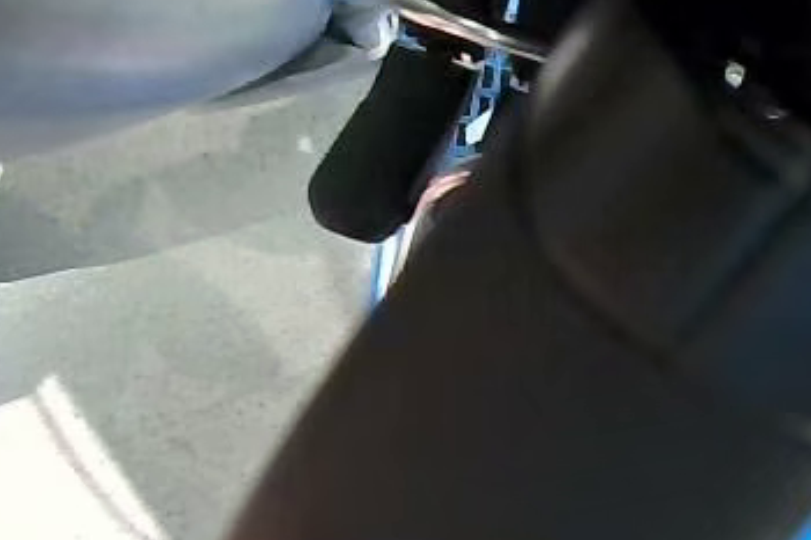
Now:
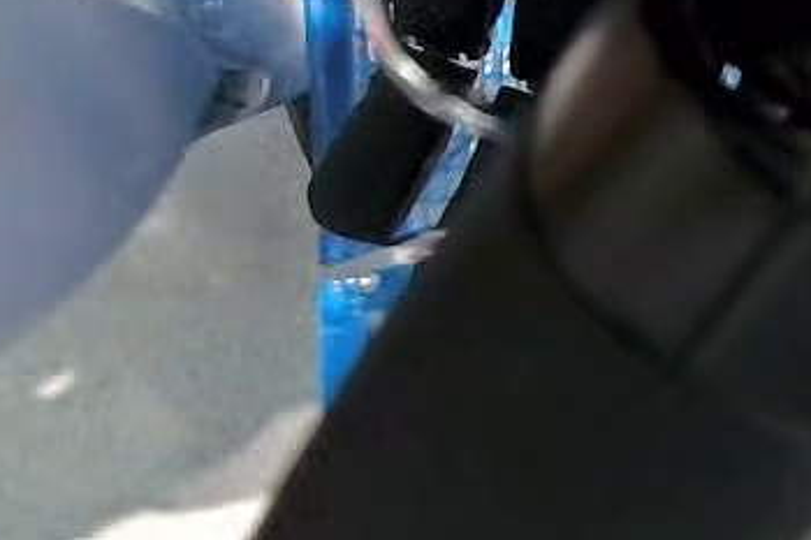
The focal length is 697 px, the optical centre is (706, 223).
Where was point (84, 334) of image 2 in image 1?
[258, 435]
